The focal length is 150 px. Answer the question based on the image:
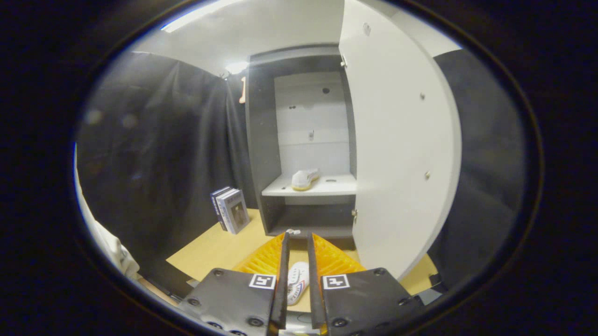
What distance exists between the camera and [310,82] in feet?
2.116

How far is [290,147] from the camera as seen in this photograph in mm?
747

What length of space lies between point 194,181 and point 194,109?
0.534 m

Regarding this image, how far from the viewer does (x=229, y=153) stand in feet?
3.491

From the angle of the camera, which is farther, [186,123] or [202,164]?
[202,164]

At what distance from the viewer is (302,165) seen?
0.760 m

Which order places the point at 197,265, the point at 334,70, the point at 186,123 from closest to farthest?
the point at 197,265
the point at 334,70
the point at 186,123

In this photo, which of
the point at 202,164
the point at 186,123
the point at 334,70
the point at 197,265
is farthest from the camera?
the point at 202,164

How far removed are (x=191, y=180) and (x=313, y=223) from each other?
758 mm

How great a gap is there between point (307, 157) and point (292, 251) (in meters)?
0.511

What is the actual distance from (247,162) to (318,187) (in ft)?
2.270

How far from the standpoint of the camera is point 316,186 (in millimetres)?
550

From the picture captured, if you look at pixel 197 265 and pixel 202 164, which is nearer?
pixel 197 265

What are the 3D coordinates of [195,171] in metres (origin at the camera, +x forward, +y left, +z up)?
(0.787, 0.669, 0.018)

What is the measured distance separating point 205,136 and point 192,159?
0.725ft

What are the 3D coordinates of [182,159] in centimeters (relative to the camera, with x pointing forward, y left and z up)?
(68.5, 70.0, 9.8)

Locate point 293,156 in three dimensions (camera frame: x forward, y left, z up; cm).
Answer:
(75.7, 4.8, 10.3)

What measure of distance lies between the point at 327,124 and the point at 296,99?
21.5cm

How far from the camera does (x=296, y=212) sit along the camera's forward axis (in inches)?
29.05

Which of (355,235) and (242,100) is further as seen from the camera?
(242,100)

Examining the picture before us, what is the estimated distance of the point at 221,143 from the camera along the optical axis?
1013mm

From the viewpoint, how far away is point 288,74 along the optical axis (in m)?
0.593

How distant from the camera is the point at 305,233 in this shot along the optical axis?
0.554m
